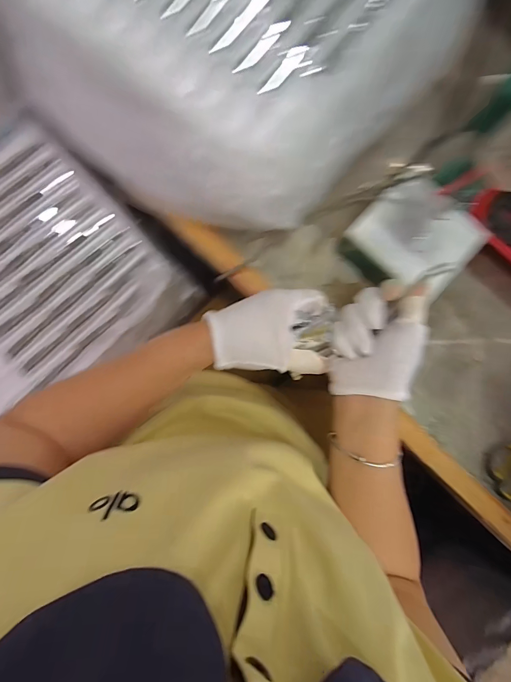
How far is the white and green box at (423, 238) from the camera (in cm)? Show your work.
Edge pixels: (452, 197), (373, 284)
Real span: about 14.1 cm
Span in pixels = sqrt((452 - 373)^2 + (284 - 197)^2) = 118 px
Focal length: about 340 px
Distance = focal length * real span / span in pixels = 340 * 14.1 / 118 = 40.6 cm
